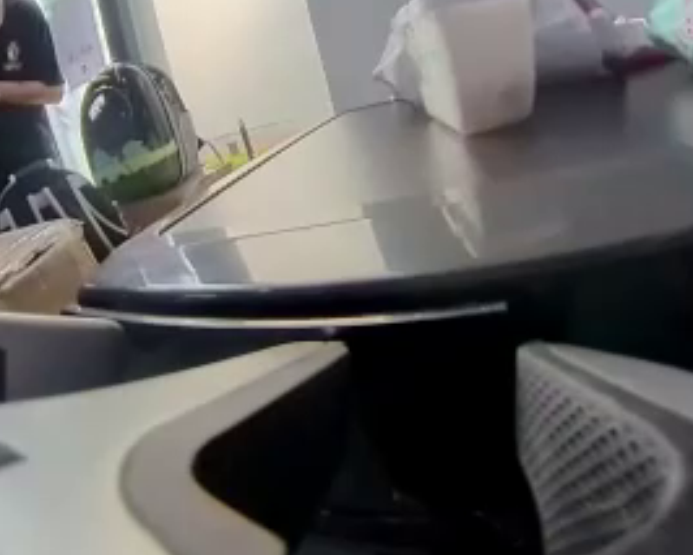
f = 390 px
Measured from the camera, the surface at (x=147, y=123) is 1.096 meters away.
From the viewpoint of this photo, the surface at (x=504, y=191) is 0.131 meters away.
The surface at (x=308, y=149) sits 0.299 meters from the camera.
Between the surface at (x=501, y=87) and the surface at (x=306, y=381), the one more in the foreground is the surface at (x=306, y=381).
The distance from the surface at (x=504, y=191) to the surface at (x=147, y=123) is 1.241 meters.
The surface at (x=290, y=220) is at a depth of 0.168 meters.
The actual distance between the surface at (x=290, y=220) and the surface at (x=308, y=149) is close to 0.151 meters.
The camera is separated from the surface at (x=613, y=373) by 0.074 meters.
